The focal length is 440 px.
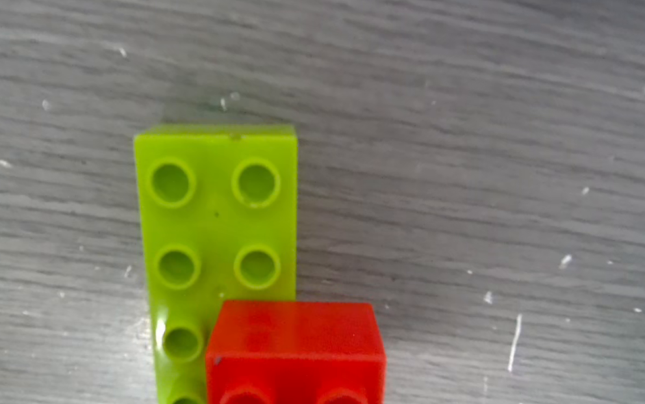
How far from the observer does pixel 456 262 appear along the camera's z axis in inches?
4.51

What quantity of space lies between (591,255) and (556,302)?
1.4 cm

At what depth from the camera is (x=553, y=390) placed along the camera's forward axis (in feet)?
0.41

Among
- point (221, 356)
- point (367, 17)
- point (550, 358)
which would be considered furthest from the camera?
point (550, 358)

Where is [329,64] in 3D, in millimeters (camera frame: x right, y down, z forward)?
(1, -29, 100)

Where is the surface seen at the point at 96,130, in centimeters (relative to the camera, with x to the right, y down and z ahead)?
(-5.3, -1.5, 10.0)

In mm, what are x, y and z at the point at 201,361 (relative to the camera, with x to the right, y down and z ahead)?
(-27, 33, 93)

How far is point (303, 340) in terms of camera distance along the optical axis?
7.9 centimetres

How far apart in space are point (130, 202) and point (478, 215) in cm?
8.6

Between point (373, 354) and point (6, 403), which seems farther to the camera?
point (6, 403)

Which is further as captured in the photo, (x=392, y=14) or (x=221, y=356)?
(x=392, y=14)

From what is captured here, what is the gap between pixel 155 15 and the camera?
9.5 centimetres

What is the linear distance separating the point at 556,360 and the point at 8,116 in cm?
15.2

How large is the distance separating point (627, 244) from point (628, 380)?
0.130 feet

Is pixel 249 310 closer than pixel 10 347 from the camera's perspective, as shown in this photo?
Yes

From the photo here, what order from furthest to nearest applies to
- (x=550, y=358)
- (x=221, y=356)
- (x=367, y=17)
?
(x=550, y=358) > (x=367, y=17) > (x=221, y=356)

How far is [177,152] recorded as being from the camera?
0.272ft

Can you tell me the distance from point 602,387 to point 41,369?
157mm

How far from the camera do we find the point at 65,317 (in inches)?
4.35

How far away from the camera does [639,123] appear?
0.357 ft

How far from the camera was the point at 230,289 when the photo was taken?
90 mm

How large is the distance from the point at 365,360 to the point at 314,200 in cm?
4.3

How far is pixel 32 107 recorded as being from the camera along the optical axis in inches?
3.82
